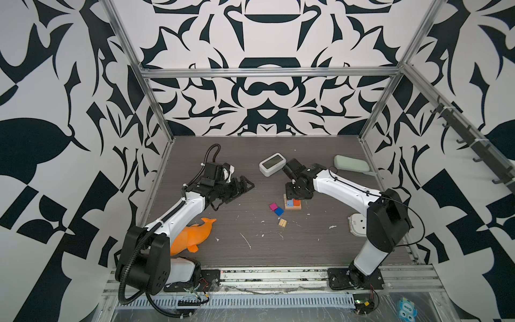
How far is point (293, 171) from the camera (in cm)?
71.9
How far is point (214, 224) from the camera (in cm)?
89.7
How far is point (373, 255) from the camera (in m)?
0.568
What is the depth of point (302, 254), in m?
0.816
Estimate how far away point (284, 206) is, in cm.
93.7
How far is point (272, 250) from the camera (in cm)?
82.6
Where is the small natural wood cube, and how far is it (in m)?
(282, 222), 0.883 m
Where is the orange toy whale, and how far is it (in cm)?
(188, 238), 79.6 cm
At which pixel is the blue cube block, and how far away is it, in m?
(279, 211), 0.931 m
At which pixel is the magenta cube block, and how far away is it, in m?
(273, 207), 0.939 m
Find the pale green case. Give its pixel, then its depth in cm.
(346, 162), 108.3 cm
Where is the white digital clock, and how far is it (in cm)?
(273, 163), 104.7 cm
